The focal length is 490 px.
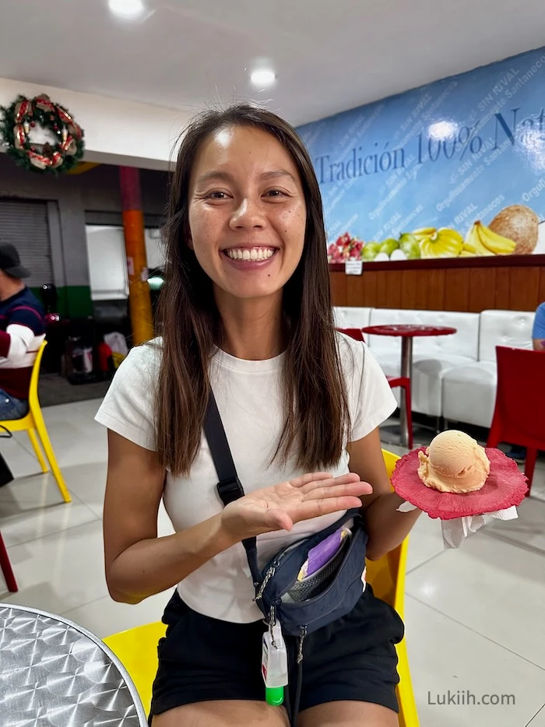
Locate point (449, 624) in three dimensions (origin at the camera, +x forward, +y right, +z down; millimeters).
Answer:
(1930, 701, 1033)

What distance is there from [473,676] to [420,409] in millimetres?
2791

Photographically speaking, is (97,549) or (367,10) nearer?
(97,549)

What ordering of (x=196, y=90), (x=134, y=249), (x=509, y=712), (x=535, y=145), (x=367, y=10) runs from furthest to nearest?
1. (x=134, y=249)
2. (x=196, y=90)
3. (x=535, y=145)
4. (x=367, y=10)
5. (x=509, y=712)

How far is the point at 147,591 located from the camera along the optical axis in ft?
3.07

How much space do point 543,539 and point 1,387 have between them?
3.17 meters

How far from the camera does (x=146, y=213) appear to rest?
27.5 ft

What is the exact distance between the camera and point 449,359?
14.7 feet

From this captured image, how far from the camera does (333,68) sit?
4496 mm

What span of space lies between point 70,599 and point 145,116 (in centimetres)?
499

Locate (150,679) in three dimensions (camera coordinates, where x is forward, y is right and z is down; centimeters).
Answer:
(111, -28, 72)

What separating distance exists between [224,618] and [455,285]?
4.63m

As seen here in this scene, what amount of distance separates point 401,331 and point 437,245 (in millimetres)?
1703

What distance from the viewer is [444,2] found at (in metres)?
3.43

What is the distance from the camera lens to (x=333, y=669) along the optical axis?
3.02 feet

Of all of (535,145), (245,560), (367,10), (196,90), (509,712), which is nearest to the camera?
(245,560)

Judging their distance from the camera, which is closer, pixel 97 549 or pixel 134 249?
pixel 97 549

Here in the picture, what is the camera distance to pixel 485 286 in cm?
472

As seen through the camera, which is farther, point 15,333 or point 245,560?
point 15,333

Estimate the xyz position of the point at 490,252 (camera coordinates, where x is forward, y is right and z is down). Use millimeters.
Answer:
(4668, 2090, -1062)

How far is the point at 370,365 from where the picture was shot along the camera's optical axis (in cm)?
115

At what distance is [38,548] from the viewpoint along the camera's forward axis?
2602 millimetres

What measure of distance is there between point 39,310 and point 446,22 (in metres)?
3.65
